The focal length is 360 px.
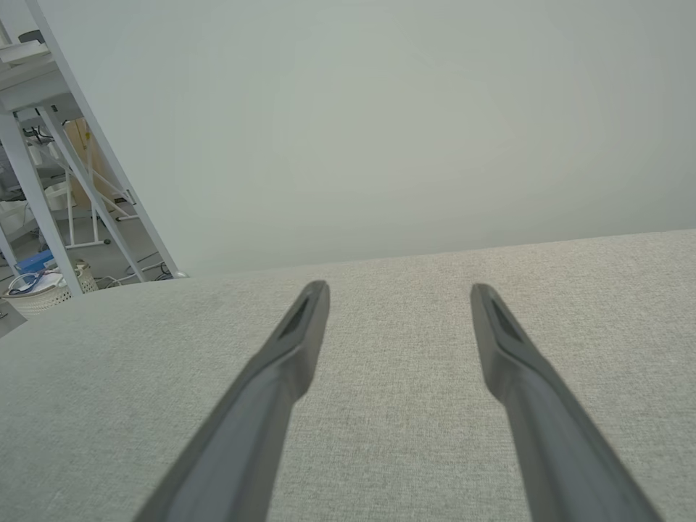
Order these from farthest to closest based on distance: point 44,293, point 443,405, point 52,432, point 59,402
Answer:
1. point 44,293
2. point 59,402
3. point 52,432
4. point 443,405

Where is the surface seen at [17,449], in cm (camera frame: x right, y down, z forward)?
(-28.1, 16.0, 31.6)

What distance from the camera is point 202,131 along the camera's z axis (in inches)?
27.24

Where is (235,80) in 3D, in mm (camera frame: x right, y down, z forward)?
(-191, -307, 622)

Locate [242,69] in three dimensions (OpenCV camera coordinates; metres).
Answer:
(-0.175, -0.320, 0.608)

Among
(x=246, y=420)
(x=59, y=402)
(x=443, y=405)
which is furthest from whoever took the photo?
(x=59, y=402)

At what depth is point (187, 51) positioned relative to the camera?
2.028ft

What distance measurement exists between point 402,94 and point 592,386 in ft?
1.613

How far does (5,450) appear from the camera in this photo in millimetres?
319

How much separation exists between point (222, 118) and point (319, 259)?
322 mm

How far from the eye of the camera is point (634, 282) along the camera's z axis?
29.4cm

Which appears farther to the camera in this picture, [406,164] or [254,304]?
[406,164]

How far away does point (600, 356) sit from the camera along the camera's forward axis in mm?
235

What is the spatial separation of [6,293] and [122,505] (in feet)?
5.673

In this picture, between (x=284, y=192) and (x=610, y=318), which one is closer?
(x=610, y=318)

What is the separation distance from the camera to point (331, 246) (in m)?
0.748

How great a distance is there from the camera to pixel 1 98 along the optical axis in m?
0.991

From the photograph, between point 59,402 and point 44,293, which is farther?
point 44,293

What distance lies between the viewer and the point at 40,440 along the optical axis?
31.6cm

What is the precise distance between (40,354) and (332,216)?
470mm

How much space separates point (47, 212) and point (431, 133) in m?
1.157

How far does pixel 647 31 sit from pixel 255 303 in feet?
2.042

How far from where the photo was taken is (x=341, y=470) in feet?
0.717
